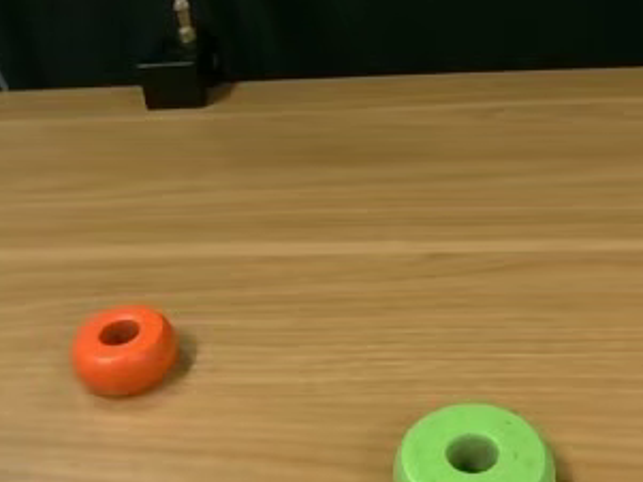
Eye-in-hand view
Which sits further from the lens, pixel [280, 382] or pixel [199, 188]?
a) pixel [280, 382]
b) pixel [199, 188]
b
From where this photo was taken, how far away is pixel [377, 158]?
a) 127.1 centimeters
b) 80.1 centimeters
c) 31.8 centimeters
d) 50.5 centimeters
d
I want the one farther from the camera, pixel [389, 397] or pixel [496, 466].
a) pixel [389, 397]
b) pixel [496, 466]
a
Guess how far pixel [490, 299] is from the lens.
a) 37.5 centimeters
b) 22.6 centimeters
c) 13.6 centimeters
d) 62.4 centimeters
a
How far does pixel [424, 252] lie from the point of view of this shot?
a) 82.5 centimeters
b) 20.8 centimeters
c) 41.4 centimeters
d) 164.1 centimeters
c
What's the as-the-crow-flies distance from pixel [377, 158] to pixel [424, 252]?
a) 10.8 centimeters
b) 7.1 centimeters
a
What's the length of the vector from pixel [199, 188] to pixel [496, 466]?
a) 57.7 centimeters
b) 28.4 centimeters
b
